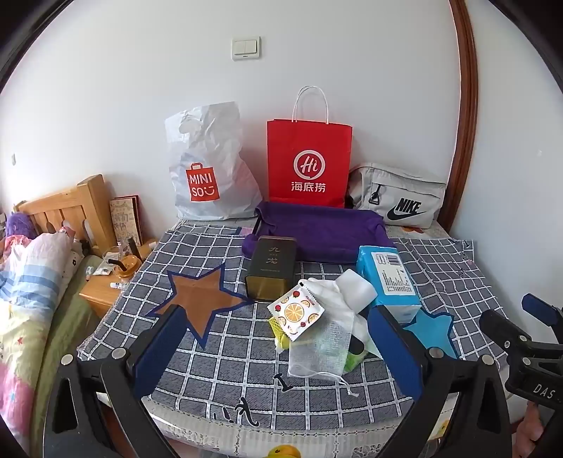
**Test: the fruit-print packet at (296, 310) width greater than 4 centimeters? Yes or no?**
yes

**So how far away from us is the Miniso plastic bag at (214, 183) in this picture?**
50.8 centimeters

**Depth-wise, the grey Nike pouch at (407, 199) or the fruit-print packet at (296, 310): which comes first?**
the fruit-print packet

